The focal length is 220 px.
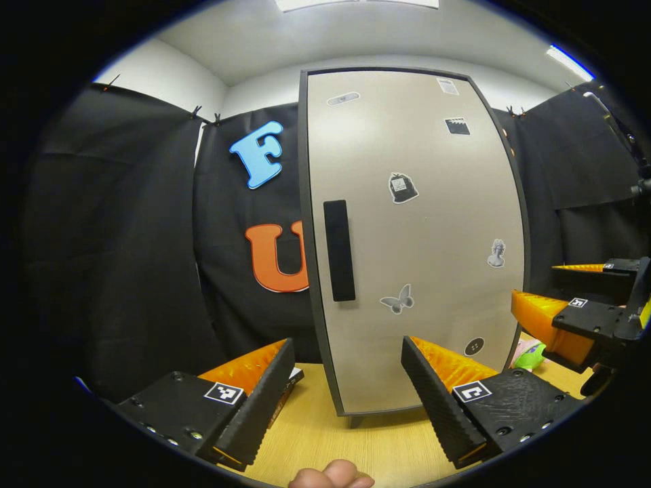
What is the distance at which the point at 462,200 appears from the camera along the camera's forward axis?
260mm

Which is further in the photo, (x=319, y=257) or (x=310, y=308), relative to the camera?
(x=310, y=308)

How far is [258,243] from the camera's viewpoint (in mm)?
782

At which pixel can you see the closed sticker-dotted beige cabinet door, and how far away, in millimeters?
(415, 237), 268 millimeters

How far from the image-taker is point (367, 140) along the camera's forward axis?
274 millimetres

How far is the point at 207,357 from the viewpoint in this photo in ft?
2.292

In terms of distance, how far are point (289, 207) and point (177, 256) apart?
0.496 metres

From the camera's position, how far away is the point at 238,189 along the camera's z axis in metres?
0.810

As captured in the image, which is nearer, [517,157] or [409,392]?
[409,392]

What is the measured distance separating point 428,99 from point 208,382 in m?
0.471

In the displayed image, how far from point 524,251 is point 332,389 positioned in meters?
0.420

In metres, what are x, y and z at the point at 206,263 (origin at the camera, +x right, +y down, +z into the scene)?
(-0.487, 0.089, 0.788)

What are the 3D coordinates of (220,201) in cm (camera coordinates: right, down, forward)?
(-43.8, -19.6, 80.7)

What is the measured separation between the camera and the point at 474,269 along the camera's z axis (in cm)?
26.0

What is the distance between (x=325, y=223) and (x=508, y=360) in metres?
0.463

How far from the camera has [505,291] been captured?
0.832 ft

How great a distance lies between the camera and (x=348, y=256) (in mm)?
274
